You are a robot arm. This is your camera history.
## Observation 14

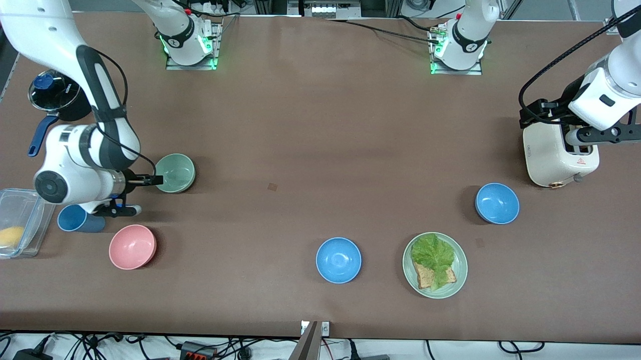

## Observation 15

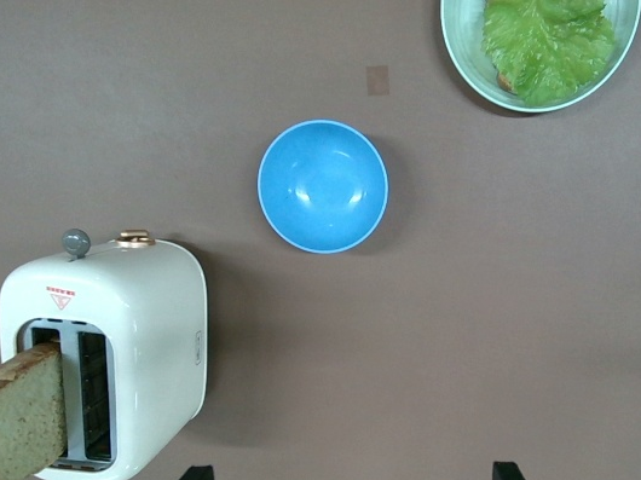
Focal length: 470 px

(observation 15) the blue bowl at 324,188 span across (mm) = 135
